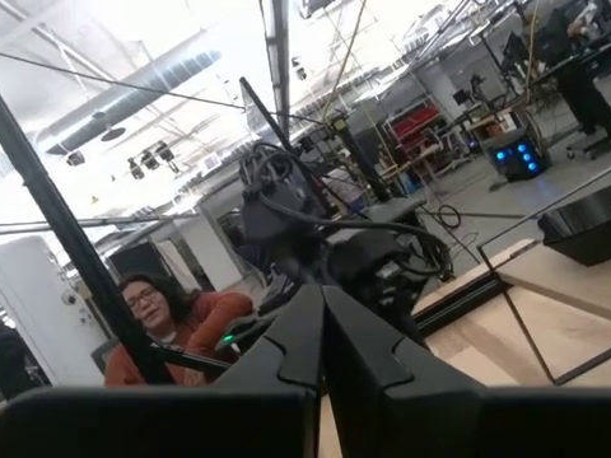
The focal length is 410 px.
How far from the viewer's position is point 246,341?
49.68 inches

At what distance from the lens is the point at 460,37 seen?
4.239m

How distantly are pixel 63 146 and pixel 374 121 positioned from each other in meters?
2.973

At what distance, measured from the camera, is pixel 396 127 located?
4.355 meters

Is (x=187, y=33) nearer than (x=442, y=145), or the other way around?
(x=187, y=33)

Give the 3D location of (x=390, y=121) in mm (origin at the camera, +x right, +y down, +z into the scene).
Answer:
(872, -1117, 4356)

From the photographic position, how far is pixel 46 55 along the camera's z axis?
9.213 ft

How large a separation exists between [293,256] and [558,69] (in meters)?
4.359

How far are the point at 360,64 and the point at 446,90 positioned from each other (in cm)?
91.7

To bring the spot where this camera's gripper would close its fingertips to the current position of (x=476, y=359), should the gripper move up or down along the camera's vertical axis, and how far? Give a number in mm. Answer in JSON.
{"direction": "down", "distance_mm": 172}

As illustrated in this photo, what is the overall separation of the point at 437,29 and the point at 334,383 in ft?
15.596

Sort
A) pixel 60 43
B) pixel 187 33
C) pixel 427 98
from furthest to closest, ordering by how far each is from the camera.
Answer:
pixel 427 98 > pixel 187 33 > pixel 60 43

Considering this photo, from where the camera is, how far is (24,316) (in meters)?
3.371

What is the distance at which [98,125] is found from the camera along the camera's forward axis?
11.326 feet

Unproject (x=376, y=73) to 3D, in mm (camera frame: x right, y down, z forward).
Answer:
(714, -1591, 4265)

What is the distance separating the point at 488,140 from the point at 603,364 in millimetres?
4236

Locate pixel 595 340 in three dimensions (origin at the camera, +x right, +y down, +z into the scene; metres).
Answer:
(0.353, 0.136, 0.519)

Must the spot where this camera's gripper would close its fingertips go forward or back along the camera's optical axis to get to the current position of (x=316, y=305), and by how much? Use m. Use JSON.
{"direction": "back", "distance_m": 0.019}

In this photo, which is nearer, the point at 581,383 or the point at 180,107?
the point at 581,383

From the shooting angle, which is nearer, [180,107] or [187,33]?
[187,33]

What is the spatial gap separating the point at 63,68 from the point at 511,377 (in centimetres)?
344.8

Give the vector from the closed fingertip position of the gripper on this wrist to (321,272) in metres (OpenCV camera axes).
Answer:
(0.011, 0.025, 0.310)

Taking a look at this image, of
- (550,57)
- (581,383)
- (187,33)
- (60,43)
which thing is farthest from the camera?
(550,57)

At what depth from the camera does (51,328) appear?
136.31 inches

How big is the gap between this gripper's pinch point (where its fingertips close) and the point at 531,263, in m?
0.398

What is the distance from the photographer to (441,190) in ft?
14.646

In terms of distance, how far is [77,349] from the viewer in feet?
11.564
